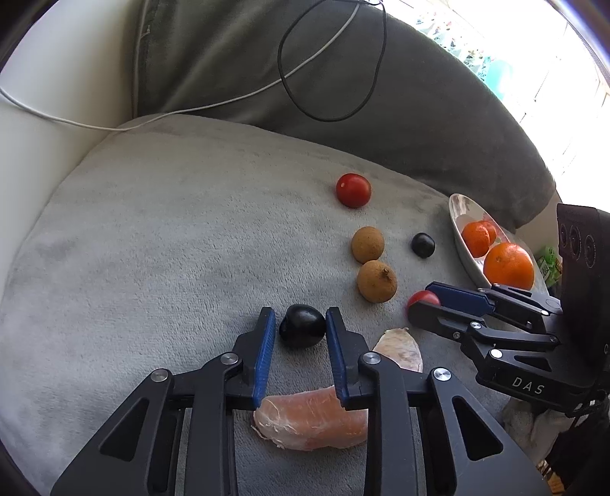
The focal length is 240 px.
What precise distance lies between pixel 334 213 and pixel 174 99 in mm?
235

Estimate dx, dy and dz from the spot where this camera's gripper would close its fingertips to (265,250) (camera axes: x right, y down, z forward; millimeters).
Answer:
(-22, -37, 17)

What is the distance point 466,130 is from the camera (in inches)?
9.53

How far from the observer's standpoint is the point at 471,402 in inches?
1.87

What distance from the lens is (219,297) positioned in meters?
0.12

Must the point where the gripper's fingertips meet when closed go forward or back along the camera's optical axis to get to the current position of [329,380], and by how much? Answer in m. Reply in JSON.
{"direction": "back", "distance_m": 0.018}

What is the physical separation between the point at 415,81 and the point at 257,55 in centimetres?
18.5

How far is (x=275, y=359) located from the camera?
11.0 cm

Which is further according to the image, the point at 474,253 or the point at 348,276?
the point at 474,253

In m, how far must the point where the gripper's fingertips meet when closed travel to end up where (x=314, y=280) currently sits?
0.03

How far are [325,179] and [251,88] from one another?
5.62 inches

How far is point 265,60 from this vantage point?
0.19 meters

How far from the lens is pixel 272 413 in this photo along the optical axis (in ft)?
0.27

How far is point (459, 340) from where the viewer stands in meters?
0.11

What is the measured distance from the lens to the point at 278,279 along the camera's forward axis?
0.455 feet

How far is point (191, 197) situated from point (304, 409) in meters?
0.15

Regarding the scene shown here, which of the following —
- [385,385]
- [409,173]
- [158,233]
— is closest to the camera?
[385,385]

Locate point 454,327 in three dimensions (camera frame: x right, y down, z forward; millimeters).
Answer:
(92, 44, 113)

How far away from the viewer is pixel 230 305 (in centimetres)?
11.9

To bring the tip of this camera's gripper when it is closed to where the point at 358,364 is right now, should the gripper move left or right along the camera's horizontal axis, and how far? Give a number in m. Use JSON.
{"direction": "right", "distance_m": 0.021}

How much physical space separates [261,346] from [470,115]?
0.37 m

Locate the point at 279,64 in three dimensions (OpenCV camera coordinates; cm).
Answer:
(-2.0, -18.1, 17.0)

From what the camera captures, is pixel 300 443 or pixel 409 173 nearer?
pixel 300 443

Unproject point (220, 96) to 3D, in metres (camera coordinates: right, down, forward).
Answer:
(-0.093, -0.182, 0.217)

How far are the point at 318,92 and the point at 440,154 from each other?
0.665 ft

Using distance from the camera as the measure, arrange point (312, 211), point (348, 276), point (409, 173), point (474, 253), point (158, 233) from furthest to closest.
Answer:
point (409, 173)
point (474, 253)
point (312, 211)
point (348, 276)
point (158, 233)

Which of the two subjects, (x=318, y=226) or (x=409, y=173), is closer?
(x=318, y=226)
